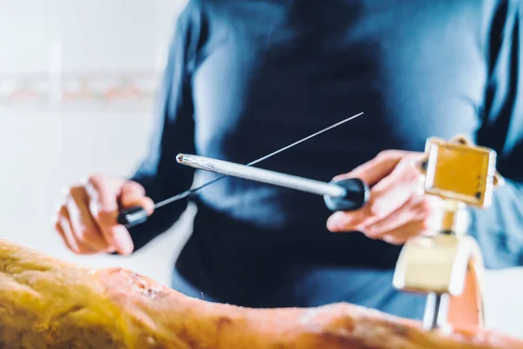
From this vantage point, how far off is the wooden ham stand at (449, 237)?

0.835 m

